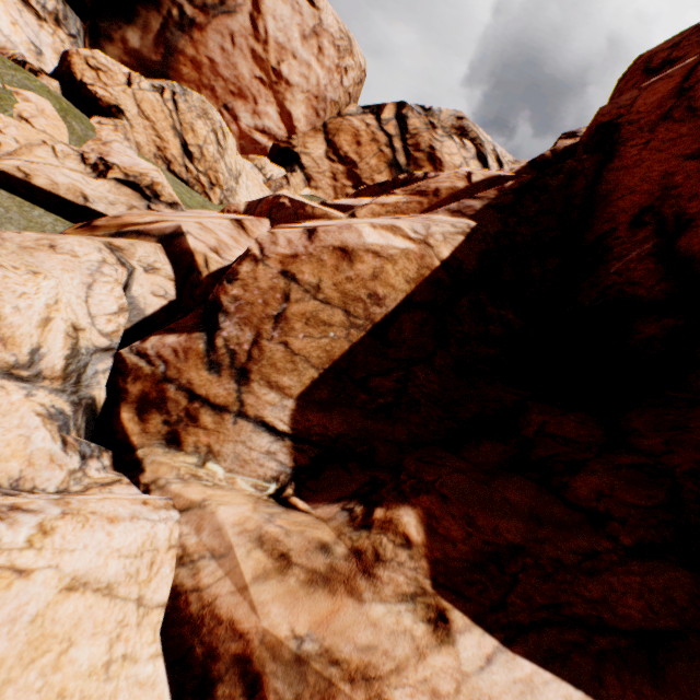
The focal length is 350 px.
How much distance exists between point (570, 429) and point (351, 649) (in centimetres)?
523

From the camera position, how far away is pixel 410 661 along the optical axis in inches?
142

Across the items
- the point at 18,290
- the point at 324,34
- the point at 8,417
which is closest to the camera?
the point at 8,417

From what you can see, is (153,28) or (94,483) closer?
(94,483)

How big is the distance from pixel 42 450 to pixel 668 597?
8209mm

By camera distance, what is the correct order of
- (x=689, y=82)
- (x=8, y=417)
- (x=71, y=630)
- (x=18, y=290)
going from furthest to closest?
(x=689, y=82) > (x=18, y=290) > (x=8, y=417) > (x=71, y=630)

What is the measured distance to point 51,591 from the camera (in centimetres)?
335

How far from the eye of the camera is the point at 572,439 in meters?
6.34

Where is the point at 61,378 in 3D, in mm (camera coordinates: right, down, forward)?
(-4744, 477, 5762)

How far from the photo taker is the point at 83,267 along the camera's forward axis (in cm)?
710

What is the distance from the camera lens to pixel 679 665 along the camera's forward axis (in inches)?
146

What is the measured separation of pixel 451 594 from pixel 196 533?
3.33 m

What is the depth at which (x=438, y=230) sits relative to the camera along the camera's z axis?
343 inches

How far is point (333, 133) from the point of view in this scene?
3231 cm

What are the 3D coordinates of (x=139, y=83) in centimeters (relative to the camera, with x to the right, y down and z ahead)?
(-1067, -1349, 1773)

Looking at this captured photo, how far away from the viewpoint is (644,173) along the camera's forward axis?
9.37 metres

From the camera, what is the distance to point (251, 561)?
4.29 meters

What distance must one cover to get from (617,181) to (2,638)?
14396 millimetres

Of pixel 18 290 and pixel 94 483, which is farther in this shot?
pixel 18 290

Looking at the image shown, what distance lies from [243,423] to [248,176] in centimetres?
2201

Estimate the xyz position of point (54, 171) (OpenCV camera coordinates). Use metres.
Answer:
(-9.21, -5.57, 10.90)

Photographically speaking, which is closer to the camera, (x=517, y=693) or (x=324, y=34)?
(x=517, y=693)

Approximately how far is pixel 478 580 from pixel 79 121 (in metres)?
21.1
